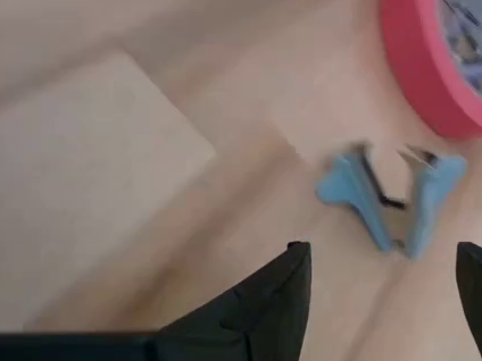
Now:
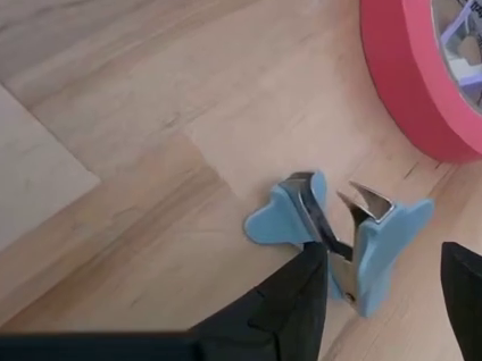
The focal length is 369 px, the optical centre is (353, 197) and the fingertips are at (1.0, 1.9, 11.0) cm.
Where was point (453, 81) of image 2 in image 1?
[459, 71]
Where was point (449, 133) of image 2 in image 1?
[459, 112]
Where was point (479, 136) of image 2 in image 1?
out of view
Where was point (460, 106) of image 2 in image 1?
[467, 91]
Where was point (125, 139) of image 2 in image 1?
[232, 122]
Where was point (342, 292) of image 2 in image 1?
[391, 240]
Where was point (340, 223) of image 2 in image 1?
[388, 181]
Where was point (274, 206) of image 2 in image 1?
[336, 171]
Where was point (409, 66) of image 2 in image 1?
[427, 60]
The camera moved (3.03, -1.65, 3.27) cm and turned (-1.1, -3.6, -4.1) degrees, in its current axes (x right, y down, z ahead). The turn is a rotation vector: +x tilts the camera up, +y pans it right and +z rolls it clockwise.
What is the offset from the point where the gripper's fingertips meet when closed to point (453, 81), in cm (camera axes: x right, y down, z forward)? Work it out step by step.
Match in image 1: (459, 71)
Lens distortion: small
Corrected for the turn = (459, 71) rotated by (1.1, 3.6, 4.1) degrees = (495, 69)
Parallax in x = 495 - 453 = 42 px
Pixels from centre = 495 - 353 = 142 px
Depth = (focal length * move right - pixels from centre * move ahead) / parallax = (369 * 3.03 - 142 * 3.27) / 42 = (1118.07 - 464.34) / 42 = 653.73 / 42 = 15.6 cm
Right of the camera = (x - centre x) * depth / focal length = (453 - 353) * 15.6 / 369 = 4.2 cm
Down from the camera = (y - centre y) * depth / focal length = (81 - 197) * 15.6 / 369 = -4.9 cm
From the fingertips = (right, down, depth) - fingertips = (4.2, -4.9, 15.6) - (1.0, 1.9, 11.0) = (3.2, -6.8, 4.6) cm
Between the fingers? no
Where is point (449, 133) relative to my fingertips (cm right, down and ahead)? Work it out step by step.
Match in image 1: (459, 112)
Lens distortion: small
Corrected for the turn = (459, 112) rotated by (1.1, 3.6, 4.1) degrees = (491, 111)
Parallax in x = 491 - 449 = 42 px
Pixels from centre = 491 - 353 = 138 px
Depth = (focal length * move right - pixels from centre * move ahead) / parallax = (369 * 3.03 - 138 * 3.27) / 42 = (1118.07 - 451.26) / 42 = 666.81 / 42 = 15.9 cm
Right of the camera = (x - centre x) * depth / focal length = (449 - 353) * 15.9 / 369 = 4.1 cm
Down from the camera = (y - centre y) * depth / focal length = (133 - 197) * 15.9 / 369 = -2.8 cm
From the fingertips = (right, down, depth) - fingertips = (4.1, -2.8, 15.9) - (1.0, 1.9, 11.0) = (3.1, -4.7, 4.9) cm
Between the fingers? no
